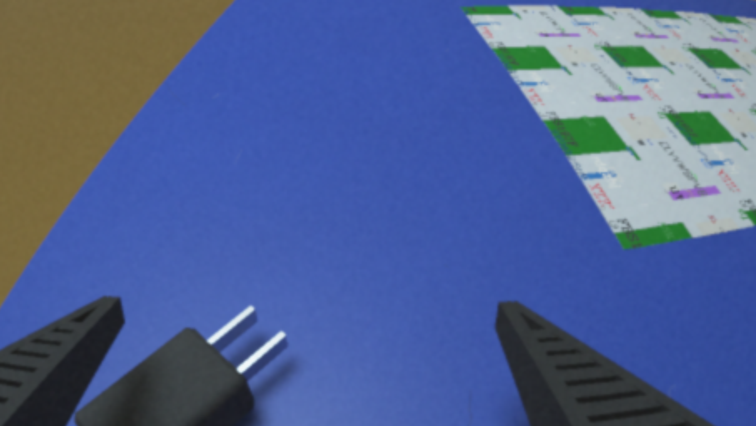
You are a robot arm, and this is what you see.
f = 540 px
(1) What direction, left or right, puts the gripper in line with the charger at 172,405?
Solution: Left
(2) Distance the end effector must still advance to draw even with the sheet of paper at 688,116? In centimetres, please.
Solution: ~13.2 cm
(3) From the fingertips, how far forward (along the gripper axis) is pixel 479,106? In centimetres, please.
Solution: ~13.7 cm
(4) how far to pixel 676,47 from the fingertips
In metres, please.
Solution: ~0.307 m
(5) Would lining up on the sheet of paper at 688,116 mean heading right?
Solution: Yes
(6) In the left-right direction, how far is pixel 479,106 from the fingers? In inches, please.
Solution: Right 2.7 in
